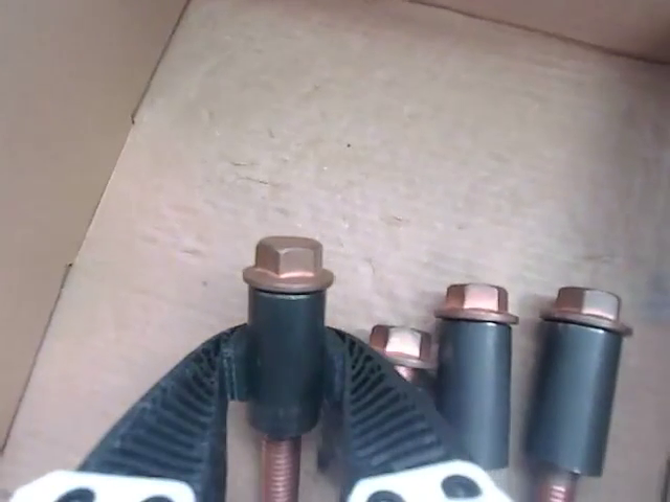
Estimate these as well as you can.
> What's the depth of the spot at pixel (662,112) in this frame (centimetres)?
15.7 cm
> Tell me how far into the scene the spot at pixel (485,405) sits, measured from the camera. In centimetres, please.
12.3 cm
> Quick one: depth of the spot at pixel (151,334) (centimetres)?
15.4 cm
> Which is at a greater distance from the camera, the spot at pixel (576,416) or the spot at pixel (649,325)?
The spot at pixel (649,325)
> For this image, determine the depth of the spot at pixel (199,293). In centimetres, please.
15.6 cm
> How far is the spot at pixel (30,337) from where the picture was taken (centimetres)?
15.1 cm
